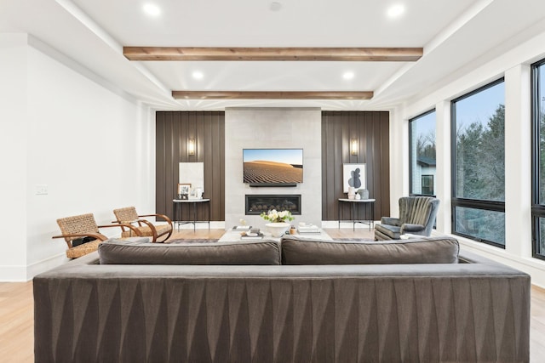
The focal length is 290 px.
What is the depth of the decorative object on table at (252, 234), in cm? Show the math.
Edge pixels: (240, 234), (263, 233)
True size ≈ 31.1 cm
Size in the image = √((263 - 240)² + (234 - 233)²) = 23 px
Depth = focal length × true size / size in the image = 290 × 31.1 / 23 = 392.1 cm
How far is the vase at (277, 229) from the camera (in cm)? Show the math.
Edge pixels: (265, 228), (290, 228)
True size ≈ 32.3 cm
Size in the image = 290 - 265 = 25 px
Depth = focal length × true size / size in the image = 290 × 32.3 / 25 = 374.7 cm
